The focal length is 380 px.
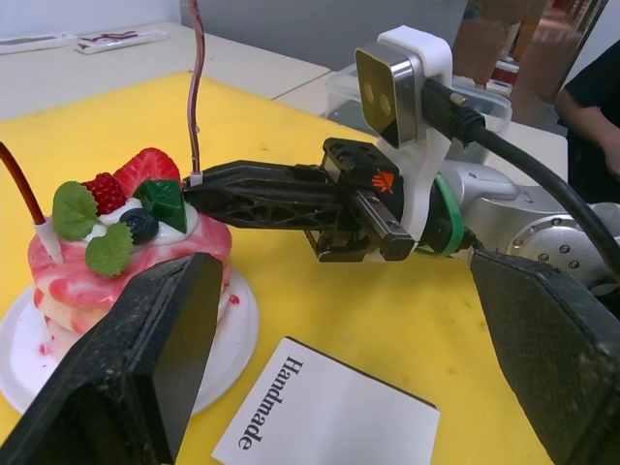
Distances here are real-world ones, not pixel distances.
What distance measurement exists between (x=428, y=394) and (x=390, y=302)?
0.063 metres

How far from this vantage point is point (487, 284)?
0.092 meters

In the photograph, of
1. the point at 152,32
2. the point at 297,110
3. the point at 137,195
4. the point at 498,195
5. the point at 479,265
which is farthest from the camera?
the point at 152,32

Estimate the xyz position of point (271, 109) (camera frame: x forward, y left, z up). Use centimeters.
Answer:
(47.9, 5.0, 15.4)

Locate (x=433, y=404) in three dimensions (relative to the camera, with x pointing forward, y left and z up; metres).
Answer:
(0.196, -0.063, -0.089)

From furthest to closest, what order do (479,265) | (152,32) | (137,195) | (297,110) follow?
(152,32), (297,110), (137,195), (479,265)

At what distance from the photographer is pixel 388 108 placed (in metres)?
0.165

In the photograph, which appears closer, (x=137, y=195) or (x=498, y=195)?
(x=137, y=195)

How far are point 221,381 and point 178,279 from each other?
4.97 inches

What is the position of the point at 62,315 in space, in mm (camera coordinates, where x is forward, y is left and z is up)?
(170, 112, -37)

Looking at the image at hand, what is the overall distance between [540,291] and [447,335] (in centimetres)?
17.6

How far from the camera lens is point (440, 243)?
213 millimetres

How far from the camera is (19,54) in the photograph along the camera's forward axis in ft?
1.804

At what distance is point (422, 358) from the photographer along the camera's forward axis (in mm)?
220

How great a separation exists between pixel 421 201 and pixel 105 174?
0.149 meters

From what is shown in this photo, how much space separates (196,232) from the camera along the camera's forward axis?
0.167 m

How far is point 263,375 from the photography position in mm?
189

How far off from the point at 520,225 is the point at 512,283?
6.21 inches

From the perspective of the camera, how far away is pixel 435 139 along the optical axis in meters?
0.177

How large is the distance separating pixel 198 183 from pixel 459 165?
153 mm

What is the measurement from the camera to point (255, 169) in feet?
0.614

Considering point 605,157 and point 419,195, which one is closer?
point 419,195

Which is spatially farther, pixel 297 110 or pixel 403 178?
pixel 297 110
